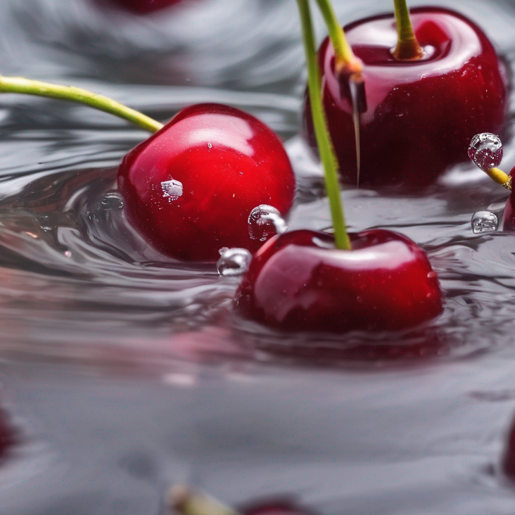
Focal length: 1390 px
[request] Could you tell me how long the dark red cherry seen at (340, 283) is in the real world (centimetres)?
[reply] 2.2 centimeters
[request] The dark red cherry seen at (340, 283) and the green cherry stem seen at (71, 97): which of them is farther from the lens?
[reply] The green cherry stem
